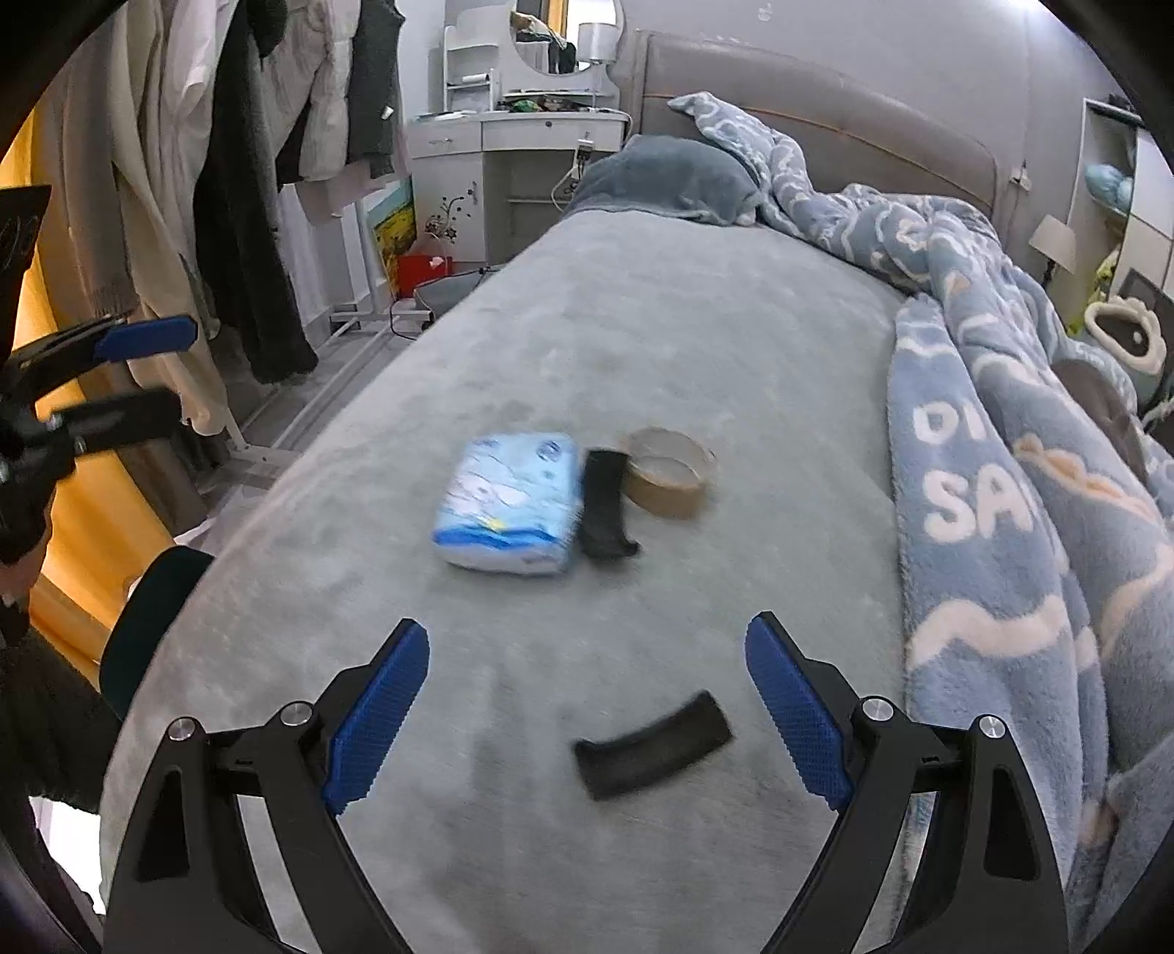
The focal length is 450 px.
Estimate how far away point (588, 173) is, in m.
0.851
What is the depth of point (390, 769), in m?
0.124
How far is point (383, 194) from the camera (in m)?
1.172
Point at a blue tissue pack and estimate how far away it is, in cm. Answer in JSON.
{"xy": [511, 505], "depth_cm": 19.5}
